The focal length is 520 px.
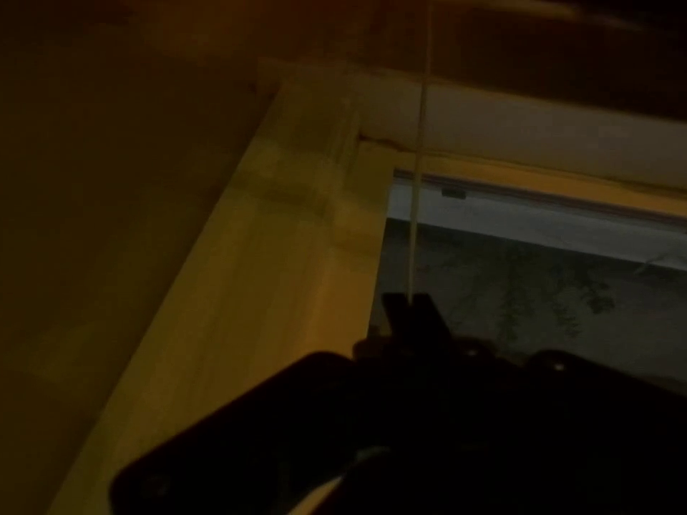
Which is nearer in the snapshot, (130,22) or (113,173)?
(113,173)

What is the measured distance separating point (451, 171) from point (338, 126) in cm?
16.4

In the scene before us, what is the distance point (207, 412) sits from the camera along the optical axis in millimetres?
321

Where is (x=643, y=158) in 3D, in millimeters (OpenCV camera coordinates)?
(357, -118, 649)

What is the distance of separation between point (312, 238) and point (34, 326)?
22.9cm

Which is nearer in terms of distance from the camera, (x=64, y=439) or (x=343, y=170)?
(x=64, y=439)

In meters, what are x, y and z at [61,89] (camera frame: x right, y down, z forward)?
(-0.342, -0.204, 0.620)

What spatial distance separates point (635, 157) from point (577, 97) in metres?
0.10

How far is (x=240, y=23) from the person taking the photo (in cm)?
82.0

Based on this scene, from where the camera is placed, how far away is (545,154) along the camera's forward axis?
664 mm

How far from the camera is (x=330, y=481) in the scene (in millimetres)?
118

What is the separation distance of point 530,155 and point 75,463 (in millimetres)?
592

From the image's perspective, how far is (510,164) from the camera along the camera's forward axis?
0.68 m

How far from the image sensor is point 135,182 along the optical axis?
50.9 centimetres

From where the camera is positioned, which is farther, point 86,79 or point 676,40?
point 676,40

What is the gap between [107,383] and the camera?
34.8 centimetres

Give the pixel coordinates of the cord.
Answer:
(419, 144)

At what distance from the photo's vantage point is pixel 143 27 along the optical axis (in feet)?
2.54
